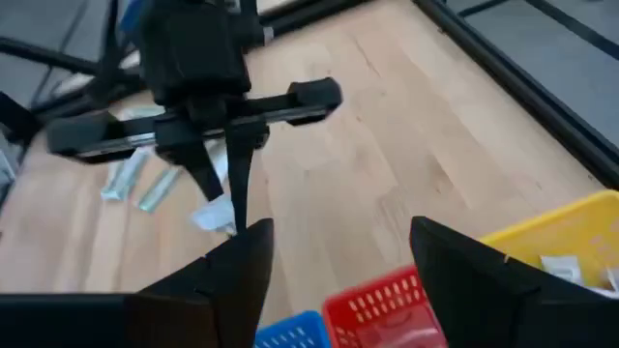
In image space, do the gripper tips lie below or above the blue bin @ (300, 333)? The gripper tips appear above the blue bin @ (300, 333) in the picture.
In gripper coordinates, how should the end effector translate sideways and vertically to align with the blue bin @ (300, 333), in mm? It's 18 millimetres to the left and 136 millimetres down.
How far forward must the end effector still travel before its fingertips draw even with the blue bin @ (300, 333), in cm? 8.2 centimetres forward.
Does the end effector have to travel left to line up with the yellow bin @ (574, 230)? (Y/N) N
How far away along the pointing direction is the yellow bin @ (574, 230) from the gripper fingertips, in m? About 0.109 metres.
